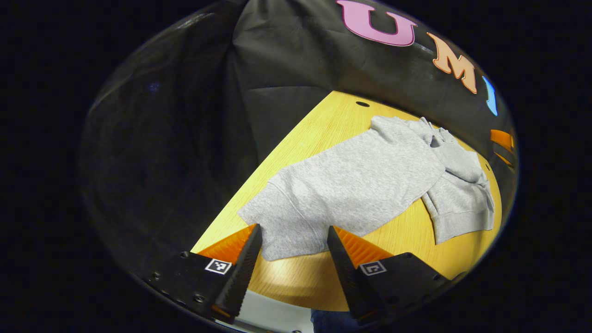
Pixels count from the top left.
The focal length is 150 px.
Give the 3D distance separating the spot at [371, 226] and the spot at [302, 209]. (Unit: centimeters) 8.5 centimeters
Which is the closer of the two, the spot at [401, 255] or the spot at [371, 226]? the spot at [401, 255]
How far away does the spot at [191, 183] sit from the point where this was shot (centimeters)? 40.7 centimeters
